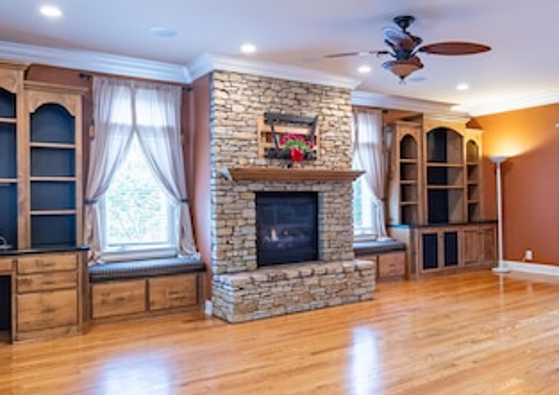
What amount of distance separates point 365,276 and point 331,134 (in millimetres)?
1787

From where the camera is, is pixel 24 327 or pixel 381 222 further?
pixel 381 222

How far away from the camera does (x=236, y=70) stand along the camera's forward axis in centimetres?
531

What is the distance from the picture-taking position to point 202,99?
5441 mm

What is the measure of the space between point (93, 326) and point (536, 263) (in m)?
6.53

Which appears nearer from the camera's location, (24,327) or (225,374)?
(225,374)

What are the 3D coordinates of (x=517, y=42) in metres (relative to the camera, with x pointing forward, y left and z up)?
(4.97, -2.33, 1.53)

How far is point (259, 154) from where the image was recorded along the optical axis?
17.9ft

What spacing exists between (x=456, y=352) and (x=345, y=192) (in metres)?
2.71

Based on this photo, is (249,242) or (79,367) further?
(249,242)

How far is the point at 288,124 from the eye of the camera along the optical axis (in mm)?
5770

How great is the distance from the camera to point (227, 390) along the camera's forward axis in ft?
10.1

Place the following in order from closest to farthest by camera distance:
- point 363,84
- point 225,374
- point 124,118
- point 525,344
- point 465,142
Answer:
point 225,374 → point 525,344 → point 124,118 → point 363,84 → point 465,142

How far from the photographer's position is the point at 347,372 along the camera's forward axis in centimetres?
342

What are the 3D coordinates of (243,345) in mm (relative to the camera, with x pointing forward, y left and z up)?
(4061, 315, -1265)

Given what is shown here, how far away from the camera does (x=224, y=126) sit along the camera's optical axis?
5191 millimetres

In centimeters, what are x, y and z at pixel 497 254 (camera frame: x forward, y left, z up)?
(814, -356, -95)

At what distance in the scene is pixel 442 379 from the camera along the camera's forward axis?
328 cm

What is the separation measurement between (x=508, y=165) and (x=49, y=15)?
702cm

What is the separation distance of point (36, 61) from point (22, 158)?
1.09 metres

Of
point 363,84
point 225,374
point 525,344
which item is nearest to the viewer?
point 225,374

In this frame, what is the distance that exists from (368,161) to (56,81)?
14.1ft

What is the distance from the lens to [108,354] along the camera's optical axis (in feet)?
12.6
